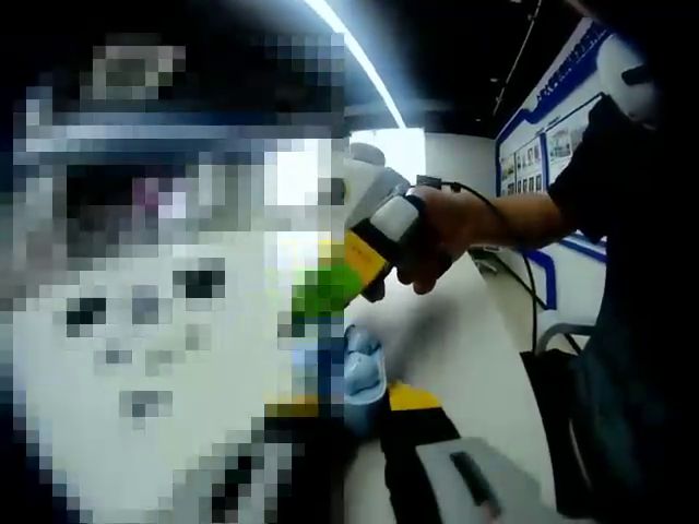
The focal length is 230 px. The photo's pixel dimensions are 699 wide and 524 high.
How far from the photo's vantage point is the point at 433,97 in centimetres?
275.9

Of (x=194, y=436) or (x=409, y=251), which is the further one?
(x=409, y=251)

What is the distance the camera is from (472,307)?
0.230m

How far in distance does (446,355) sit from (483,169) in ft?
14.872

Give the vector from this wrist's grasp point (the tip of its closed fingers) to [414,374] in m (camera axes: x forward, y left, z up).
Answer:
(0.012, -0.040, -0.016)

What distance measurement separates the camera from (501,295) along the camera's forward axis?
212.8 centimetres

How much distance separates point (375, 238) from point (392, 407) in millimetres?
82

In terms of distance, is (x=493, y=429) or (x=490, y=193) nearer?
(x=493, y=429)

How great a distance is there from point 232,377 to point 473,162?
4609 millimetres

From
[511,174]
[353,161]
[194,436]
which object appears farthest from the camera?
[511,174]

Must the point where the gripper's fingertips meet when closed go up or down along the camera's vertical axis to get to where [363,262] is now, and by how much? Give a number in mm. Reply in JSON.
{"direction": "up", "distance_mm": 55}

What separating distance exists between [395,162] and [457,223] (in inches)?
173.15

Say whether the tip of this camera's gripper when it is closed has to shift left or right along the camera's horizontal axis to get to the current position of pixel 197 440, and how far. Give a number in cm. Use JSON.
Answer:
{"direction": "left", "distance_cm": 7.9}

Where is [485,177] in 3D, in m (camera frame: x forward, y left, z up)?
(3.562, -2.410, 1.781)

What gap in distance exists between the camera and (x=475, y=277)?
329 mm

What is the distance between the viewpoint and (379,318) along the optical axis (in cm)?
21.1

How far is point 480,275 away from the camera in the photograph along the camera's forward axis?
0.338m

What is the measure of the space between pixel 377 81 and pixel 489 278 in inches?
114.68

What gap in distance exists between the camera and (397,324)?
0.657 feet

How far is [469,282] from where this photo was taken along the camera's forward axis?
0.308 metres

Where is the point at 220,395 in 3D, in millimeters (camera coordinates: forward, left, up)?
(107, 83, -75)

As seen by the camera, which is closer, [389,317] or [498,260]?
[389,317]

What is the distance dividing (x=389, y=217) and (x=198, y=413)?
0.160 metres

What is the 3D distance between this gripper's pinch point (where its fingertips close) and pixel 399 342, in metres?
0.062

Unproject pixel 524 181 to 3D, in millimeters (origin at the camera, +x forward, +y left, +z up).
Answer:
(2302, -2251, 1217)

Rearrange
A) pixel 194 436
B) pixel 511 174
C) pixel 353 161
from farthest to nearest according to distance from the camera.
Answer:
pixel 511 174 → pixel 353 161 → pixel 194 436

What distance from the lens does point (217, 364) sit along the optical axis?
0.135m
